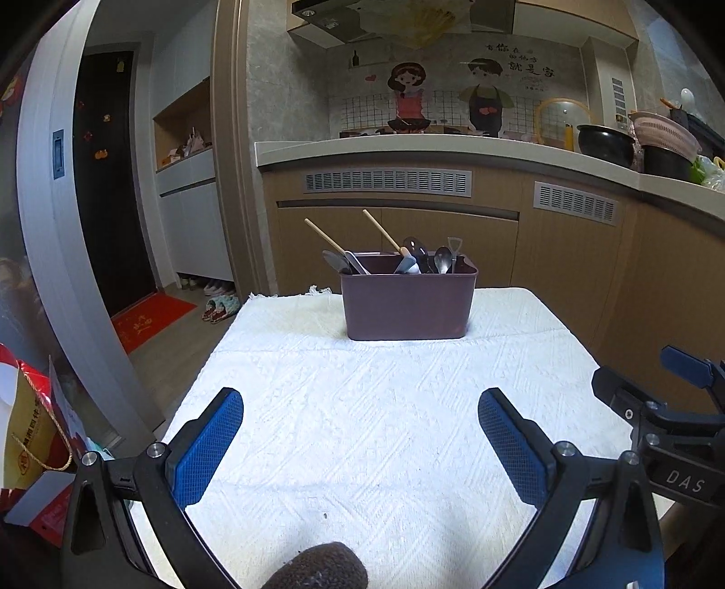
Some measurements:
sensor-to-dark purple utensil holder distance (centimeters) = 37.3
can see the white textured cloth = true
